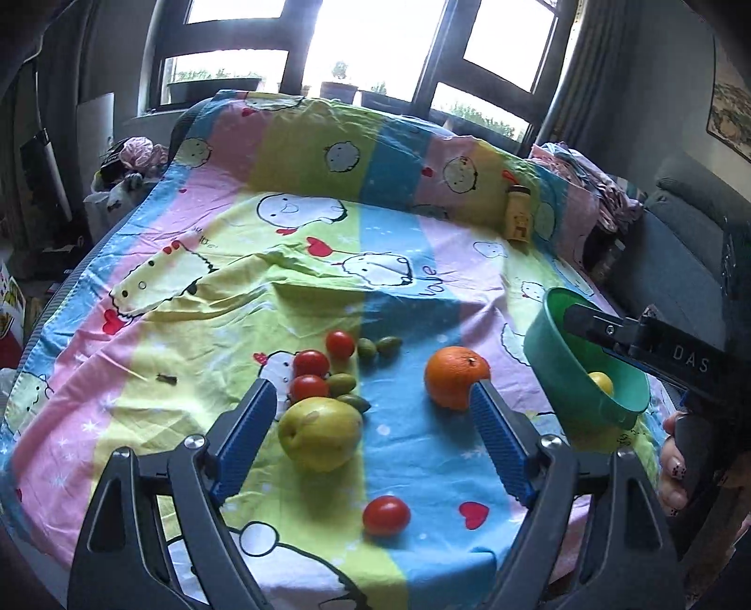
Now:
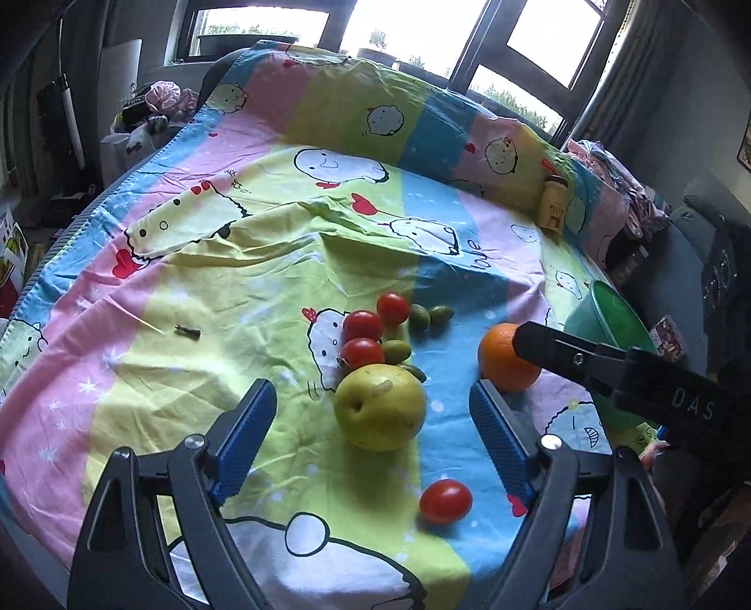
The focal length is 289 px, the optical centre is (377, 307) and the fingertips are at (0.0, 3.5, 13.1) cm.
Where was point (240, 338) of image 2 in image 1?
[207, 382]
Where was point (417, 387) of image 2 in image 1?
[346, 415]
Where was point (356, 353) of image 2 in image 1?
[301, 388]
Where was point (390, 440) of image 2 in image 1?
[324, 462]
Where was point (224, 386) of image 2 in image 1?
[194, 421]
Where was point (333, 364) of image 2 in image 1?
[283, 399]
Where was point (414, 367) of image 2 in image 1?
[358, 397]
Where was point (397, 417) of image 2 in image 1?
[329, 442]
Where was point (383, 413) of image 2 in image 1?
[314, 439]
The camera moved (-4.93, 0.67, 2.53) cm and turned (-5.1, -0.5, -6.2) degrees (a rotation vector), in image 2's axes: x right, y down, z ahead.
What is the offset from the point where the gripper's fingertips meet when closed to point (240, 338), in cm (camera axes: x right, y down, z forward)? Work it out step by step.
Same point in image 1: (207, 382)
Lens distortion: too large to triangulate
Depth by eye: about 19.2 cm
Right of the camera: about -9.9 cm
Down from the camera: about 2.3 cm
Offset = (right, down, depth) - fingertips = (-9.9, 2.3, 19.2) - (0.0, 3.5, 13.1) = (-9.9, -1.2, 6.1) cm
Between the fingers? no
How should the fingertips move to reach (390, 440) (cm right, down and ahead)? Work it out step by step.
Same point in image 1: (324, 462)
Lens distortion: too large to triangulate
Depth by eye: about 14.3 cm
Right of the camera: about 0.7 cm
Down from the camera: about 7.2 cm
Offset = (right, down, depth) - fingertips = (0.7, 7.2, 14.3) - (0.0, 3.5, 13.1) = (0.7, 3.7, 1.2) cm
Between the fingers? no
